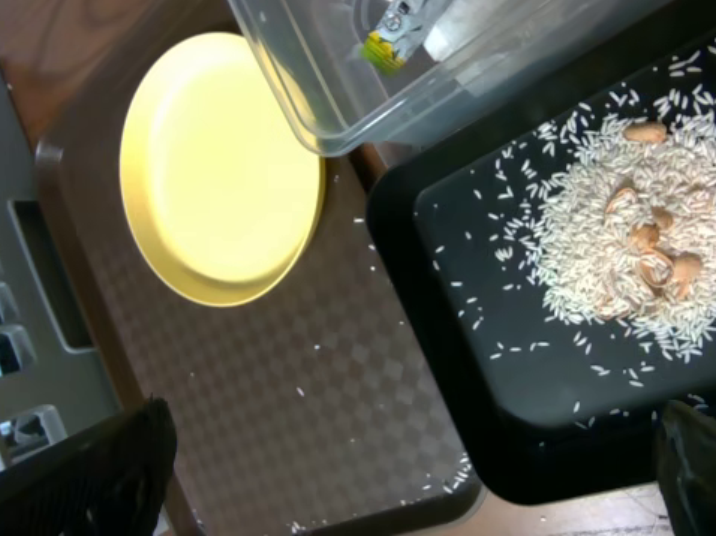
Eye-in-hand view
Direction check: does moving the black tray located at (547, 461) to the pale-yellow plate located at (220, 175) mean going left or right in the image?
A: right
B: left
B
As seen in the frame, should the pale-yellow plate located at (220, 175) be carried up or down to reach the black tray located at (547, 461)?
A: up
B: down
B
